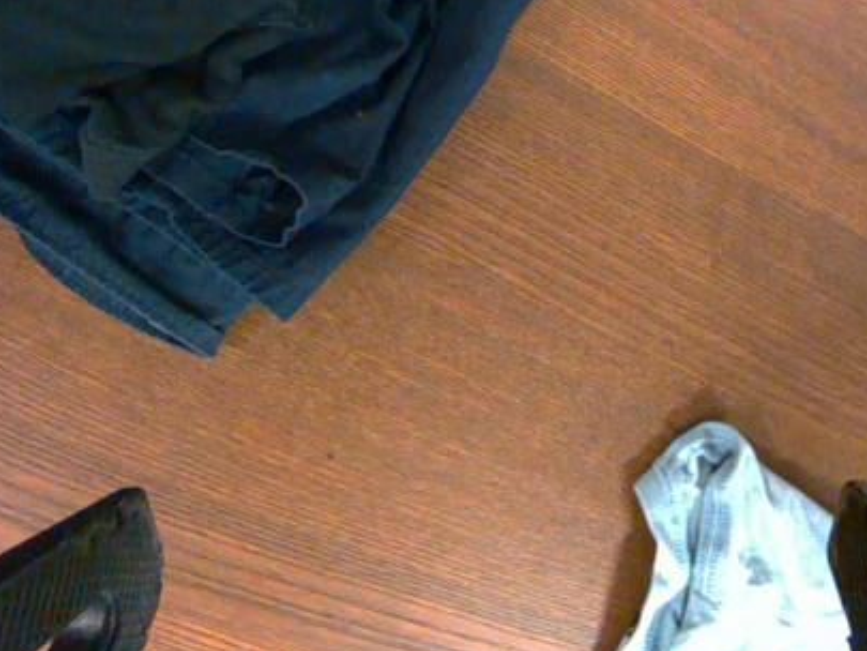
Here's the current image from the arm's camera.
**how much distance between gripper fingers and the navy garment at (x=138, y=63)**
Approximately 22.0 centimeters.

